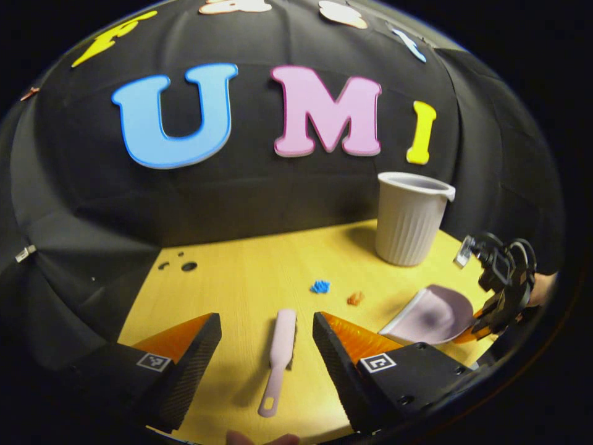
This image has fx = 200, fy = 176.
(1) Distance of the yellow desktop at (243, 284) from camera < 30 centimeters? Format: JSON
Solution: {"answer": false}
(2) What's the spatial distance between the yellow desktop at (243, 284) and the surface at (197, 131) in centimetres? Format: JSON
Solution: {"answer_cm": 40.9}
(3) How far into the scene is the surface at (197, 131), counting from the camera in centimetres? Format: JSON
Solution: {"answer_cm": 34.1}
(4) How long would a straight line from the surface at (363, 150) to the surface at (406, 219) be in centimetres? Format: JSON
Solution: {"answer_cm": 24.7}
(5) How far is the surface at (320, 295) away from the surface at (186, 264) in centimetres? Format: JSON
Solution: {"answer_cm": 37.5}
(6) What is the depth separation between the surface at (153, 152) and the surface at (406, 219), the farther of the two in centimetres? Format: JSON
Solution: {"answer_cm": 11.6}
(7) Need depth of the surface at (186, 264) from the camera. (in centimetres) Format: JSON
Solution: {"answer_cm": 48.5}
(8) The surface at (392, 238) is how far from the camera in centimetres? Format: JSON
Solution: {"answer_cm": 48.5}
